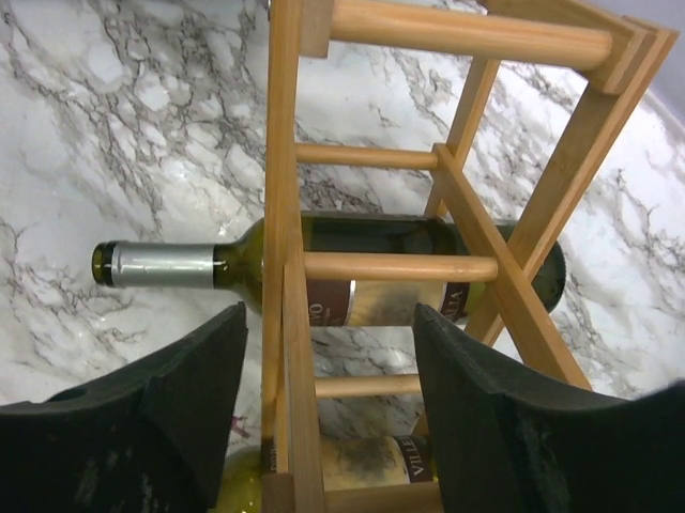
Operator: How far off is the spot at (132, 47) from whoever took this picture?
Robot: 33.4 centimetres.
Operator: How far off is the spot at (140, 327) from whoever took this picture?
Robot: 32.5 centimetres.
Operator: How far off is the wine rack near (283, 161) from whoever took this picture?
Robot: 14.5 centimetres.
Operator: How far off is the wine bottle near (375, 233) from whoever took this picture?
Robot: 26.3 centimetres.
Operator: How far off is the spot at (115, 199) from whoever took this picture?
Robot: 32.6 centimetres.
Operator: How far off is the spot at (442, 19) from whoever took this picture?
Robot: 12.8 centimetres.
